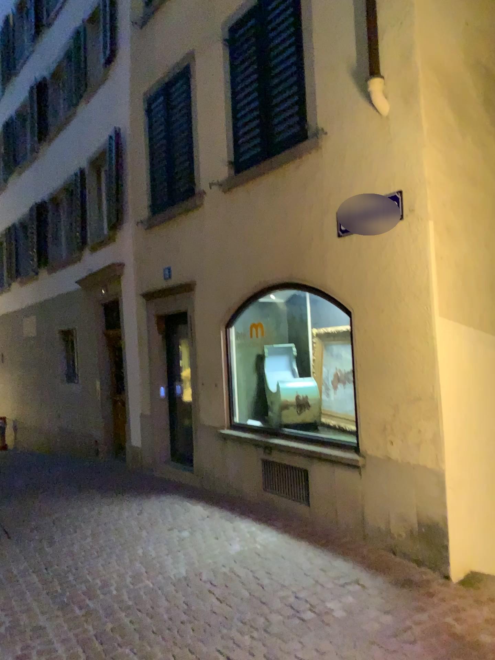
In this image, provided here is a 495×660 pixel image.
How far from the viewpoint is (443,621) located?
9.92ft

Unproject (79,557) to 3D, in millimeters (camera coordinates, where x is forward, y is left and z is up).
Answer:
(4453, 1357, -1909)

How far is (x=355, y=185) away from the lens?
423 centimetres

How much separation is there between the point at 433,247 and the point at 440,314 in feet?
1.60

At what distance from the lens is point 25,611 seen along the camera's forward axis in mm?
3531

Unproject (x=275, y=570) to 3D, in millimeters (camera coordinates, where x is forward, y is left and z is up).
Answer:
(3850, -208, -1741)

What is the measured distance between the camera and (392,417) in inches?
155

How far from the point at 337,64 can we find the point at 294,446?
3.21 meters

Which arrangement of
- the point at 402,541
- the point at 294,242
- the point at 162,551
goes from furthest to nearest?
the point at 294,242 > the point at 162,551 > the point at 402,541

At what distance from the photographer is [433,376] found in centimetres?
367

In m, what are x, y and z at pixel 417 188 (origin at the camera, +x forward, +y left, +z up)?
(3.71, -1.16, 0.91)

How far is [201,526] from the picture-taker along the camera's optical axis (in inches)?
195

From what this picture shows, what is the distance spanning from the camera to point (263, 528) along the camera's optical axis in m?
4.77

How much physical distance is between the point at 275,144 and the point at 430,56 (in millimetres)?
1538

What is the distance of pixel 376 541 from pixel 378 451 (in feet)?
2.18

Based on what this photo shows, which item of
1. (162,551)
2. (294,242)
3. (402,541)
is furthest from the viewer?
(294,242)

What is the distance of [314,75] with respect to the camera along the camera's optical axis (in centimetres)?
462

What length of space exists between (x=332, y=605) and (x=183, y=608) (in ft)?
3.00

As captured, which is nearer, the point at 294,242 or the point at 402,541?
the point at 402,541

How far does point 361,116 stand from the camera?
13.7 feet

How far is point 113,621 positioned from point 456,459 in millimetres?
2403

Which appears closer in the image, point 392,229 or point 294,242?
point 392,229
